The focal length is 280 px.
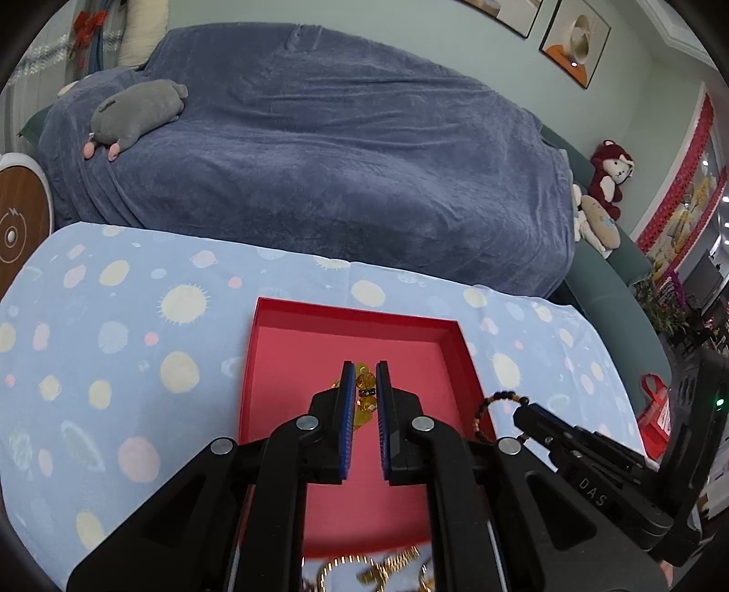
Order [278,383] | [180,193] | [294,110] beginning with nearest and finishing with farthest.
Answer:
[278,383]
[180,193]
[294,110]

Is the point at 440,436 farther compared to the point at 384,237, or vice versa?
the point at 384,237

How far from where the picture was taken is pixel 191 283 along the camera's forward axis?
12.35 inches

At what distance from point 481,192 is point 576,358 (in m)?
0.790

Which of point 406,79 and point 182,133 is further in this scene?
point 406,79

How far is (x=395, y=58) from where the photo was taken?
3.118ft

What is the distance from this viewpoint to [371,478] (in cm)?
22.7

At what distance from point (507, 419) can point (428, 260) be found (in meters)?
0.659

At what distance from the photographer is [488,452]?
68 millimetres

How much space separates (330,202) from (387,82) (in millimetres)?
704

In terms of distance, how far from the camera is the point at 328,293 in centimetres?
37.7

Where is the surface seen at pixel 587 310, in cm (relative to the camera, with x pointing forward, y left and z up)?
(91.5, -94.5, -6.2)

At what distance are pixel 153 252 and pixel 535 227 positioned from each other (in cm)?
126.2

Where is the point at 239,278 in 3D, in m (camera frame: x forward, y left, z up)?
(0.346, 0.167, 0.023)

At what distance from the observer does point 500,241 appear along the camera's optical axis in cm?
92.3

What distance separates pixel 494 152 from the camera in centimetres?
108.0

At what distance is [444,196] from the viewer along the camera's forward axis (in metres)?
0.904

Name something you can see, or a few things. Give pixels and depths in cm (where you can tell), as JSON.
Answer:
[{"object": "grey plush", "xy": [137, 114]}, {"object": "open red box", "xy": [296, 360], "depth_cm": 29.2}, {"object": "blue-covered sofa", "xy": [319, 173], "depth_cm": 74.8}, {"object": "yellow bead bracelet", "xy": [365, 392]}]
